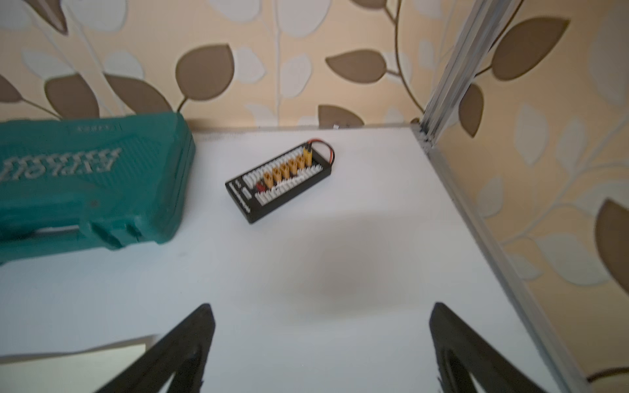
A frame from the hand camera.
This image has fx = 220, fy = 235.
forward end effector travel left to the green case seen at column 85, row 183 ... 152 millimeters
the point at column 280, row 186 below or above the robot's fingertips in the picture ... Above
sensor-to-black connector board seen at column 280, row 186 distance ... 299 millimeters
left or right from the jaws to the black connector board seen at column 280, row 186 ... Left
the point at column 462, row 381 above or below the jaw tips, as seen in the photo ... Below
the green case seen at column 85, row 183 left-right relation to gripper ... Left
